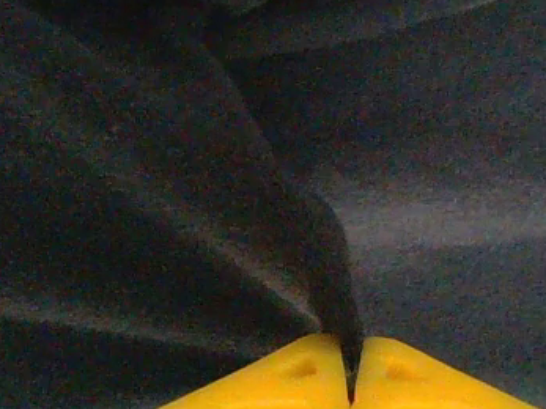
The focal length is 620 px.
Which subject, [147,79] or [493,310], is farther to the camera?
[493,310]

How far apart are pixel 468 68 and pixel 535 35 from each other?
1.6 cm

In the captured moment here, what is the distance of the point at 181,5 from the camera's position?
109 millimetres

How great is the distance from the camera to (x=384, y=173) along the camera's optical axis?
124 millimetres

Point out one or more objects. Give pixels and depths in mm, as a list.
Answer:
- black t-shirt [483,79]: 119 mm

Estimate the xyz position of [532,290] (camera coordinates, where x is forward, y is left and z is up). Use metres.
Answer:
(0.137, -0.059, -0.020)

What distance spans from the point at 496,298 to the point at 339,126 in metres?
0.054

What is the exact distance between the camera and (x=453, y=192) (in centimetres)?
12.6

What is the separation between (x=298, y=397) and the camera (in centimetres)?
7.4

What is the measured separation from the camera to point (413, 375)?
0.080 meters

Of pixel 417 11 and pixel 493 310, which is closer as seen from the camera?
pixel 417 11

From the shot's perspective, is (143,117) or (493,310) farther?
(493,310)

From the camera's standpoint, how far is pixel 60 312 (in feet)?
0.415

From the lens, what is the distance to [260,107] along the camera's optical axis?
12.0 centimetres

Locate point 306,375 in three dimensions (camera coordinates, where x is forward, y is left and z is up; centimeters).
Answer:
(8.2, -0.4, -2.2)

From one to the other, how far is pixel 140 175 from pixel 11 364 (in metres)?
0.047

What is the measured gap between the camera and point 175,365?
13.2 centimetres

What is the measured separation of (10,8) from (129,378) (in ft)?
0.244
